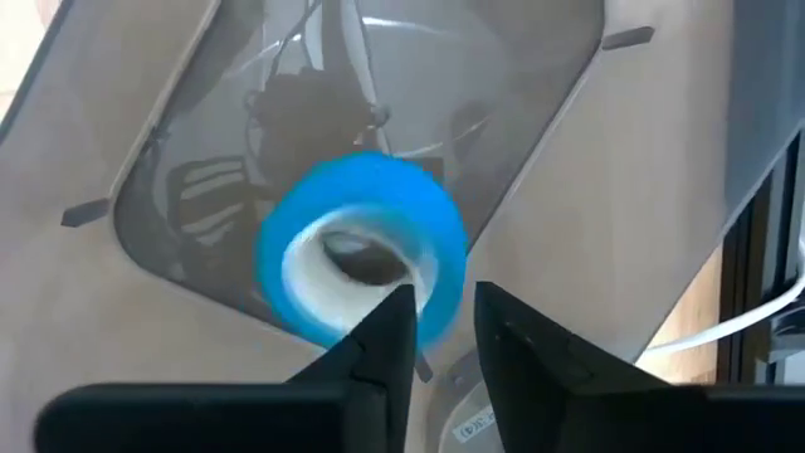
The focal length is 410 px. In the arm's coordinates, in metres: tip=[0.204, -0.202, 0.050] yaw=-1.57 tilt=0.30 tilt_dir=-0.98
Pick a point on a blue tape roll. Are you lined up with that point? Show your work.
Blue tape roll: pixel (359, 253)
Spot straight below the gripper: (407, 262)
Gap right in the picture ≈ -0.015 m
Gap up in the picture ≈ 0.001 m
Picture right, in the arm's axes = (cos(yaw), sin(yaw)) = (cos(-1.57), sin(-1.57)) = (0.001, -1.000)
Picture up, in the arm's axes = (-sin(yaw), cos(yaw)) = (1.000, 0.001)
Move = gap right × picture right + gap up × picture up = -0.015 × (0.001, -1.000) + 0.001 × (1.000, 0.001) = (0.001, 0.015) m
New position = tip + move = (0.204, -0.202) + (0.001, 0.015) = (0.205, -0.187) m
Length of the move = √(0.001² + 0.015²) = 0.015 m
Lined up (within 0.02 m)? 0.015 < 0.02, so yes
